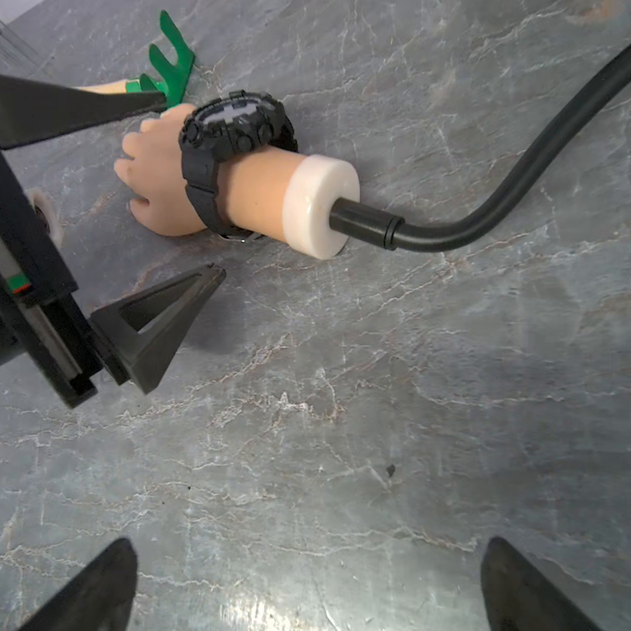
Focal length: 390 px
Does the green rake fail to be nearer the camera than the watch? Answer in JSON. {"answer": "yes"}
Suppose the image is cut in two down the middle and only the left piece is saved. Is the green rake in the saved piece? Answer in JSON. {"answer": "yes"}
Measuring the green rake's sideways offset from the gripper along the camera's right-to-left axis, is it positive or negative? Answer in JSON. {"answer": "positive"}
